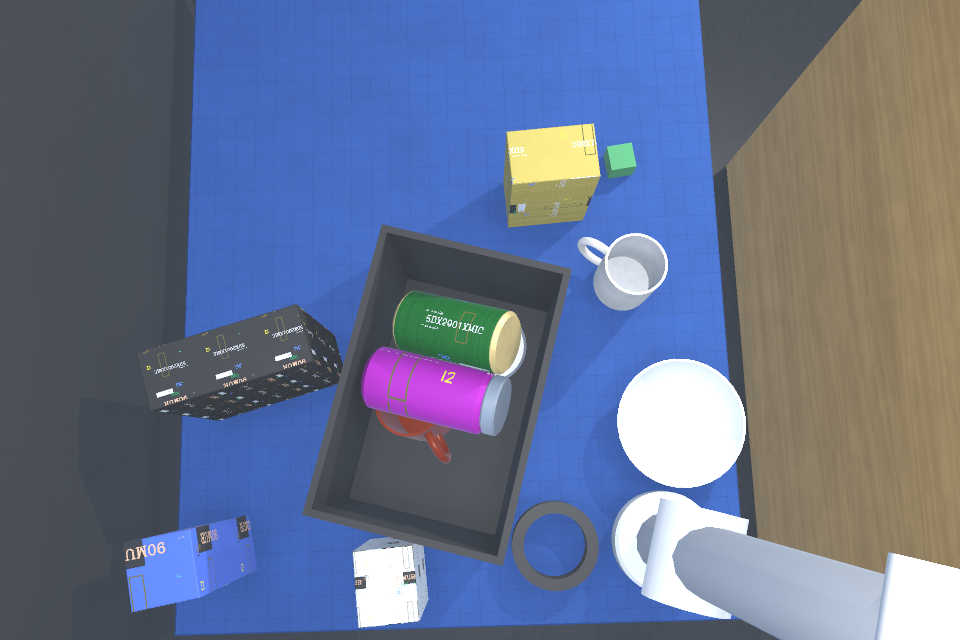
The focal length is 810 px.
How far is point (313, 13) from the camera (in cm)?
111.1
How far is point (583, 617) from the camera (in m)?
0.975
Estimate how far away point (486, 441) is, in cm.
100.9
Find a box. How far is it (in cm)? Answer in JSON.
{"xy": [188, 562], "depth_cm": 79.3}
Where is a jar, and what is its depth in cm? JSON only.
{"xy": [436, 391], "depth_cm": 81.9}
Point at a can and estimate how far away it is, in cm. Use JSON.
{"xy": [457, 331], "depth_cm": 80.7}
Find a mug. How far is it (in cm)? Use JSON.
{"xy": [627, 269], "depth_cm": 104.3}
